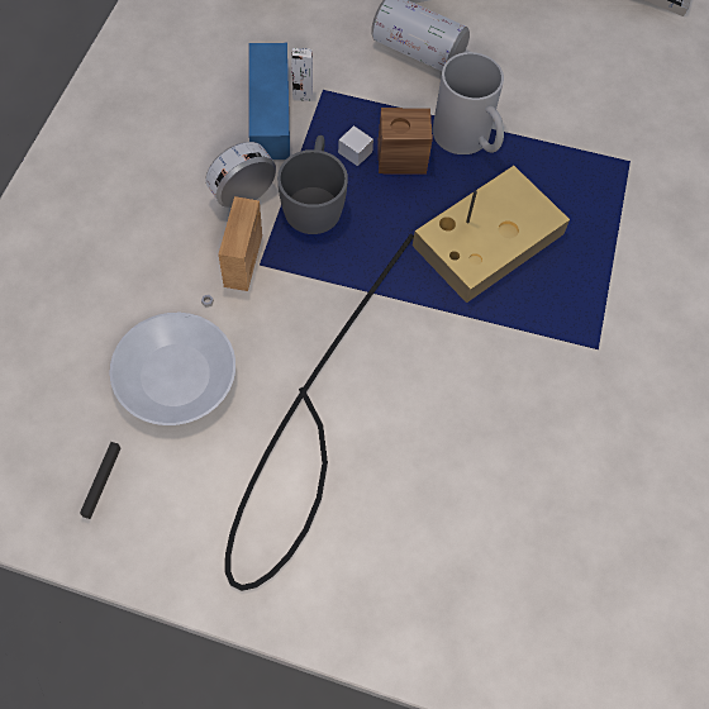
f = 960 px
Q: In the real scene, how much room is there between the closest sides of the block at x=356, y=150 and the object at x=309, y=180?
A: 2.3 centimetres
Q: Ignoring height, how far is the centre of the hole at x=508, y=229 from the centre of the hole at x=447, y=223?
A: 7.5 centimetres
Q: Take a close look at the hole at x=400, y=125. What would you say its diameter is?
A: 2.5 centimetres
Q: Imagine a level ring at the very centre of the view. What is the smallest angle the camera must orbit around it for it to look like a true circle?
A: 26°
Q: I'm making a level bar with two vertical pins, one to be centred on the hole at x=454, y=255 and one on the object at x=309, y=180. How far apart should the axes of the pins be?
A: 19.2 centimetres
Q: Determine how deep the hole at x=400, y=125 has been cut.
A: 0.7 centimetres
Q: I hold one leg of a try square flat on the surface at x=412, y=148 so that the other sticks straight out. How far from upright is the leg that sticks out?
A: 90°
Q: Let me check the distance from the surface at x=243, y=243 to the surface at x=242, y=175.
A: 10.3 centimetres
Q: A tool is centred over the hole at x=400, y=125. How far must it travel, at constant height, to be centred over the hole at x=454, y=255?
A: 17.7 centimetres
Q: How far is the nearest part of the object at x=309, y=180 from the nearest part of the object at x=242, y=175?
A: 1.3 centimetres
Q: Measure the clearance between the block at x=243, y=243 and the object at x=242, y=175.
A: 2.7 centimetres
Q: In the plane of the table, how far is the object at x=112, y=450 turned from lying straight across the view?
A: 74°
